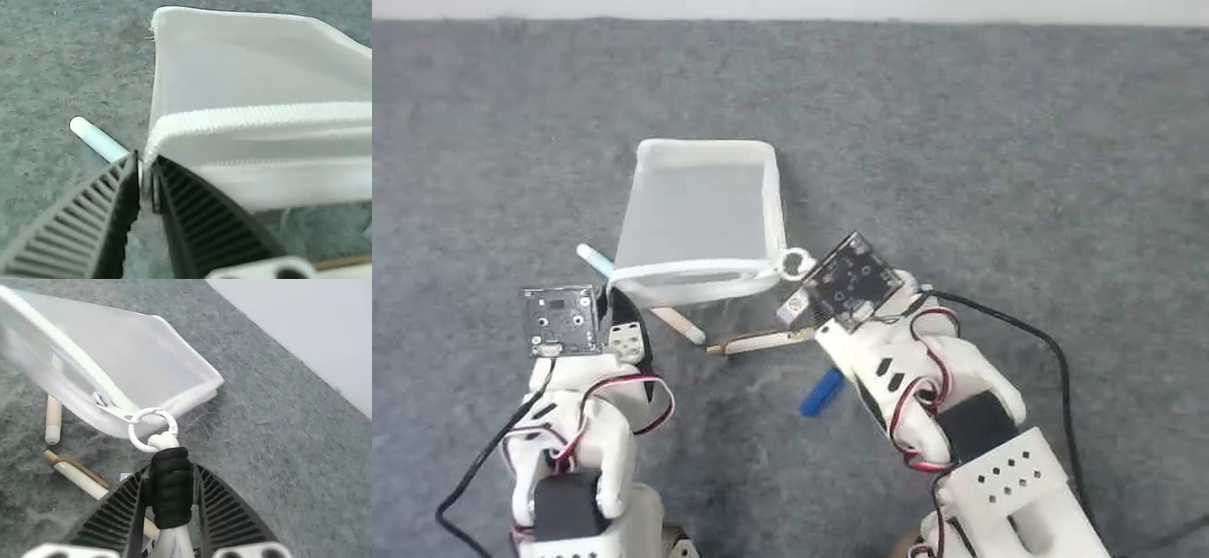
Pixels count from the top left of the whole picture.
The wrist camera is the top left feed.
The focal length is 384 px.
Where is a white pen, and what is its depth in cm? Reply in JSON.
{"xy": [98, 141], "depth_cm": 25.0}
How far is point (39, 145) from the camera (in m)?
0.257
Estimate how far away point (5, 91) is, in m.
0.286
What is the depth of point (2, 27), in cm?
33.3
